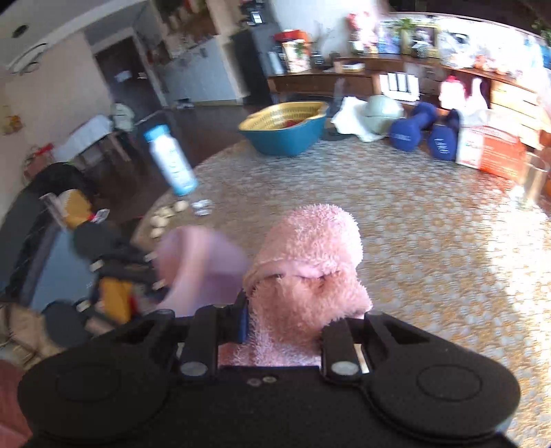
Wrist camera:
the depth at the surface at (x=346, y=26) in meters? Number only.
1.52
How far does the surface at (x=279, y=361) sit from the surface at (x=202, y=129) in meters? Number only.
2.90
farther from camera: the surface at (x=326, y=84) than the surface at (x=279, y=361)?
yep
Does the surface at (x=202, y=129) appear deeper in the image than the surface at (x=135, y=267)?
yep
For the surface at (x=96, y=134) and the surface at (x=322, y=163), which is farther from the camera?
surface at (x=96, y=134)
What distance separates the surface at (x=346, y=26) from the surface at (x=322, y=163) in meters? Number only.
1.98
